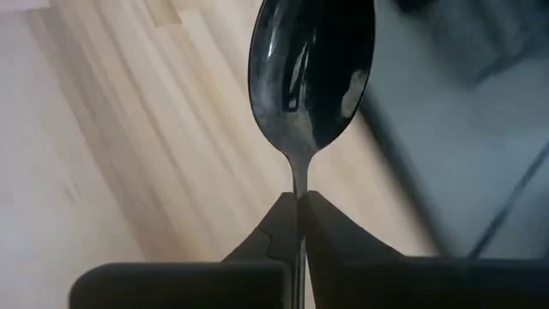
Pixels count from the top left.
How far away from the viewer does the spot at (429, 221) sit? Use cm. I'd say 33.2cm.
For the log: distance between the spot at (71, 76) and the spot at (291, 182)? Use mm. Roughly 199mm in a straight line.
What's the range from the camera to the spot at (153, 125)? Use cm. The spot at (153, 125) sits about 22.4cm away.
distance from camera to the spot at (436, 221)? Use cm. About 33.5cm from the camera.
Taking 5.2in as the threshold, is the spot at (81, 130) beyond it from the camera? yes
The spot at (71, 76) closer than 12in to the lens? yes
